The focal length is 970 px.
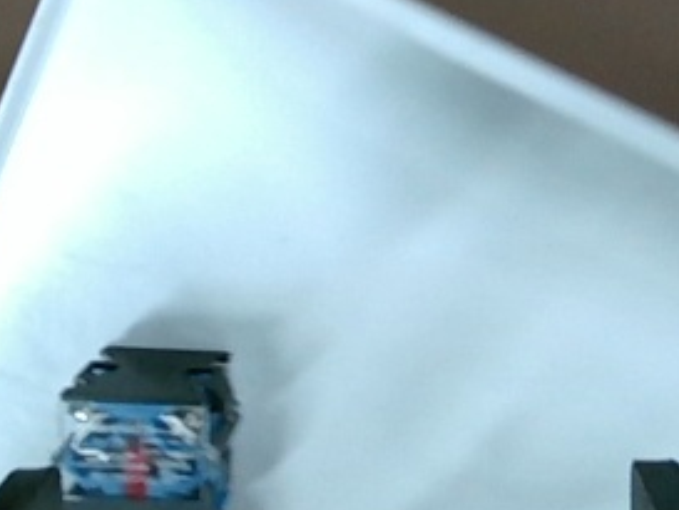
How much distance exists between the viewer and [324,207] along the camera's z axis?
0.227 m

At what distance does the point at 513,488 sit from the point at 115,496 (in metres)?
0.096

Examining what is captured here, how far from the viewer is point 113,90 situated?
0.221 m

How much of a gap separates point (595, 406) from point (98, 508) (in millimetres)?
117

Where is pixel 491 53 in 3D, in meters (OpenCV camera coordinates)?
(0.027, -0.036, 0.166)

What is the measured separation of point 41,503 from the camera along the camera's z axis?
0.149m

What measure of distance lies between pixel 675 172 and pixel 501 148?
40 millimetres

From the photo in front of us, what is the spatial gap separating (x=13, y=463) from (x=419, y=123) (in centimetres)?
13.6

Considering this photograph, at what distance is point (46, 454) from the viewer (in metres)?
0.257

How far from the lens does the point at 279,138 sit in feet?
0.730

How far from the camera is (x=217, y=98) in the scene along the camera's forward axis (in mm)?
220

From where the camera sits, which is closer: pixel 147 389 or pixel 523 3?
pixel 147 389

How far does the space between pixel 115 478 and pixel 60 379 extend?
38 millimetres

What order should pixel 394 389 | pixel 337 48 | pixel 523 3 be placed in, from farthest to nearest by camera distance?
1. pixel 523 3
2. pixel 394 389
3. pixel 337 48

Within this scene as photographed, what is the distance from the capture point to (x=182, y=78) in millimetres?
219

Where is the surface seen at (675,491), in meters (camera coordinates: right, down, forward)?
(0.048, 0.033, 0.138)

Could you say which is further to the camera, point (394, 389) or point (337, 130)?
point (394, 389)

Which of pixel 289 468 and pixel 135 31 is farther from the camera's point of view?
pixel 289 468

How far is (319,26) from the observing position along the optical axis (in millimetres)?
213

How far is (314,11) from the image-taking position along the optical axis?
0.212 metres

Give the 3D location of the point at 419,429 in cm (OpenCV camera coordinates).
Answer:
(2.0, 4.2, 24.4)

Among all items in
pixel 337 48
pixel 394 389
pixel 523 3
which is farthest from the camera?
pixel 523 3

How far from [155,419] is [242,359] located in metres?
0.031
